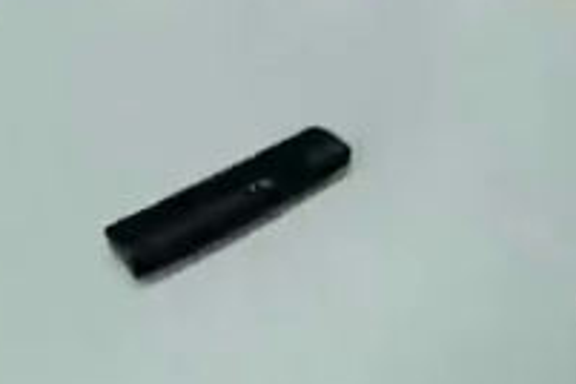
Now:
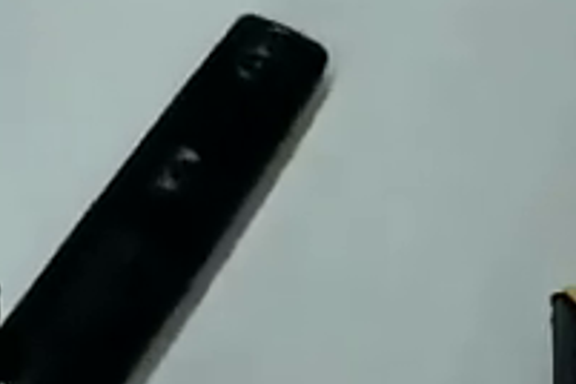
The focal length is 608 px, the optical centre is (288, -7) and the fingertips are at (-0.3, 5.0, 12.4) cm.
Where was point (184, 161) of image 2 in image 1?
[261, 186]
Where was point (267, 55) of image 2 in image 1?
[324, 150]
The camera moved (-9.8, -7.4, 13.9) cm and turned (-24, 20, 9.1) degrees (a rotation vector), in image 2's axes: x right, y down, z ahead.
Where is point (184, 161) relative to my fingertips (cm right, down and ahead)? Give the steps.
Match in image 1: (261, 186)
Lens distortion: small
Corrected for the turn = (261, 186) rotated by (24, -20, -9.1) degrees = (52, -53)
Shift in y = -53 − 161 = -214 px
Pixels from centre = -53 − (-7) = -46 px
Depth = (focal length × move down − pixels from centre × move ahead) ÷ shift = (608 × (-7.4) − (-46) × 13.9) ÷ (-214) = (-4499.2 − (-639.4)) ÷ (-214) = -3859.8 ÷ (-214) = 18.0 cm
Right of the camera ≈ -3.2 cm
Down from the camera ≈ 5.2 cm
Offset = (right, down, depth) − fingertips = (-3.2, 5.2, 18.0) − (-0.3, 5.0, 12.4) = (-2.9, 0.2, 5.6) cm
If I closed now, would that point be between the fingertips? no
